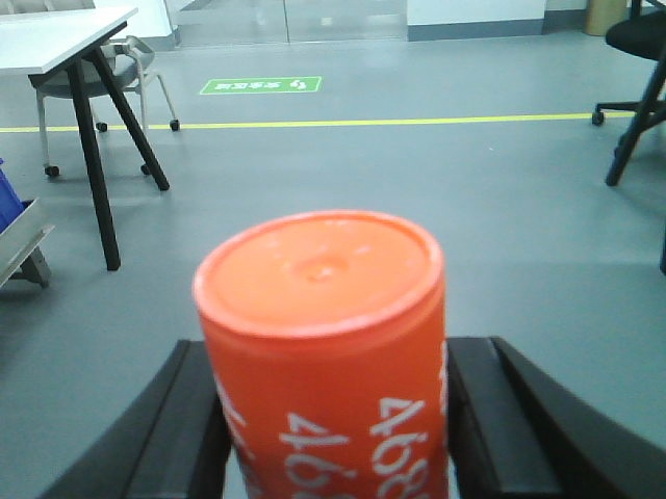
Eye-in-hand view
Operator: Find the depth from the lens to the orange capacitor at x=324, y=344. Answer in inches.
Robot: ~2.9in.
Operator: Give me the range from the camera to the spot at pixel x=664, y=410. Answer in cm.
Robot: ~118.5cm.
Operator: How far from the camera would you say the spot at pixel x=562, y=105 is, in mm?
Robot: ~2642mm.
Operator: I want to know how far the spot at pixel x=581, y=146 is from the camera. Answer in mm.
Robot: ~2271mm.
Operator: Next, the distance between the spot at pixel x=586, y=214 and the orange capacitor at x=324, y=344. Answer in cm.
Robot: ~199.0cm.
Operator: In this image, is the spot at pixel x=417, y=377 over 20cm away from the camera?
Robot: No.
